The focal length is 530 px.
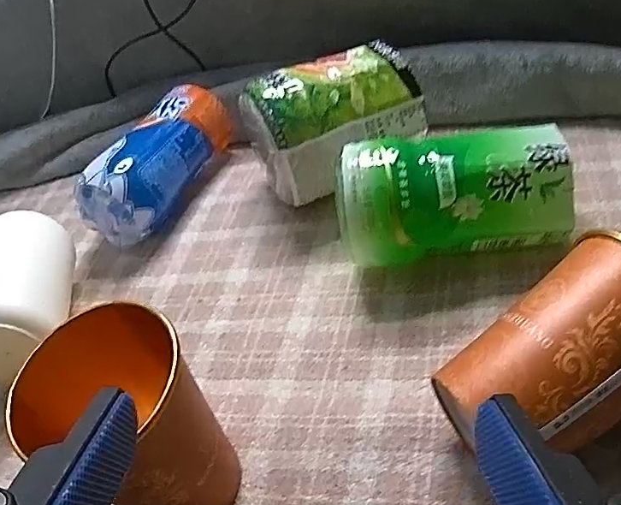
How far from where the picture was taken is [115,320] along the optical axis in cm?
19.3

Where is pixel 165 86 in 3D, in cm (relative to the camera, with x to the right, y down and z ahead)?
(-12.8, -14.8, 44.1)

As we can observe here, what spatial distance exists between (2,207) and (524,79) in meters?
0.498

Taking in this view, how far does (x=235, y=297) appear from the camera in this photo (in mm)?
303

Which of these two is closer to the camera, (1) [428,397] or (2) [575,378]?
(2) [575,378]

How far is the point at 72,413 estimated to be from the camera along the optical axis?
0.191 m

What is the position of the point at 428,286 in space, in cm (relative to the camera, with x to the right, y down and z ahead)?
(6.1, 1.7, 27.1)

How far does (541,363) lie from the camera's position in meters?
0.156

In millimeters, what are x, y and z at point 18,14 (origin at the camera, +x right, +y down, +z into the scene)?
(-284, -234, 420)

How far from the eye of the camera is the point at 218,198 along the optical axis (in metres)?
0.381

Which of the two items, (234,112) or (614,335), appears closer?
(614,335)

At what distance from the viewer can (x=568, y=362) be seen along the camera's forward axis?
0.153m

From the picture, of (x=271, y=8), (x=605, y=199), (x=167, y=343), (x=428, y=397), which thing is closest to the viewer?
(x=167, y=343)

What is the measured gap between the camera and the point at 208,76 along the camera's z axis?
1.396 ft

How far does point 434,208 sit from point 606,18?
9.49 inches

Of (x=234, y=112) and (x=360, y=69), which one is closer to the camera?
(x=360, y=69)

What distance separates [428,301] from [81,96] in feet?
1.332

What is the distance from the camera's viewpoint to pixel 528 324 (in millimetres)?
166

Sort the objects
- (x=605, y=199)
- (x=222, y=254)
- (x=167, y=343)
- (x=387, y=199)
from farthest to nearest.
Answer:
(x=222, y=254) → (x=605, y=199) → (x=387, y=199) → (x=167, y=343)

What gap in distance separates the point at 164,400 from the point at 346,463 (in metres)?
0.091

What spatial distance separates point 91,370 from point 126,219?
15.7 centimetres

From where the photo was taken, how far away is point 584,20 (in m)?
0.330

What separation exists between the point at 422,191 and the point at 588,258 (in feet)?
0.295
